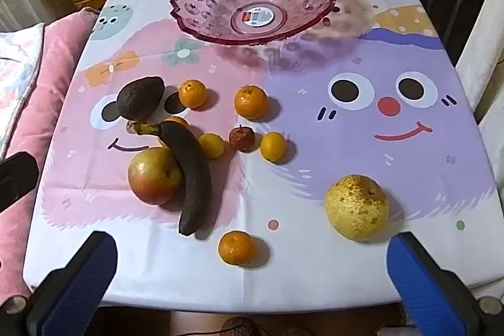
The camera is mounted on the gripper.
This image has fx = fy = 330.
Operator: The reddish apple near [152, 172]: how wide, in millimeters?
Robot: approximately 62 mm
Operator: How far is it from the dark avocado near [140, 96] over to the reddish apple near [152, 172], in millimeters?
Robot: approximately 131 mm
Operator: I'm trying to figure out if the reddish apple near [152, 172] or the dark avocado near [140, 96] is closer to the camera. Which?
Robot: the reddish apple
